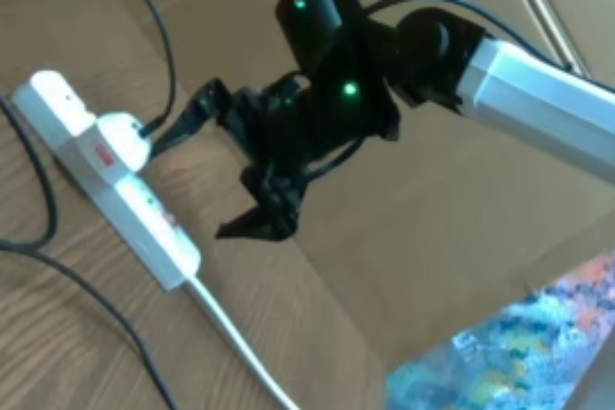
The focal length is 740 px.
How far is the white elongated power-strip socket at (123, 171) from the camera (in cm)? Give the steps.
Physical span ≈ 20.5 cm
Endpoints: (39, 70), (199, 263)
Span in the image = √((199 - 39)² + (263 - 70)²) = 251 px
Distance = focal length × physical span / span in the image = 740 × 20.5 / 251 = 60.4 cm
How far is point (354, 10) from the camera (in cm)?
59.3
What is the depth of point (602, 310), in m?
1.073
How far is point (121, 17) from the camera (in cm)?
91.7
